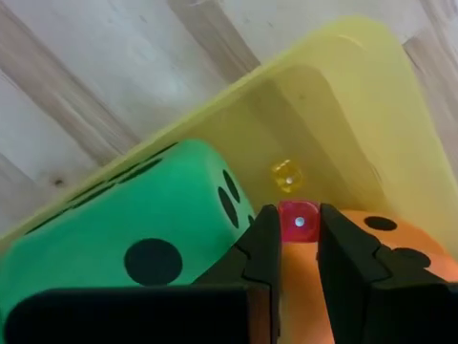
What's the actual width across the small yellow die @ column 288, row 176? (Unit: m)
approximately 0.016 m
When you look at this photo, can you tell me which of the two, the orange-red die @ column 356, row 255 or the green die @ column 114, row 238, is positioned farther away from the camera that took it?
the green die
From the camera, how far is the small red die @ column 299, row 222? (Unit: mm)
approximately 105 mm
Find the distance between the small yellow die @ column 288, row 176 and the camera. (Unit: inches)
approximately 7.0 in
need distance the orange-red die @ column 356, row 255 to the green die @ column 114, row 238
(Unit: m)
approximately 0.075 m
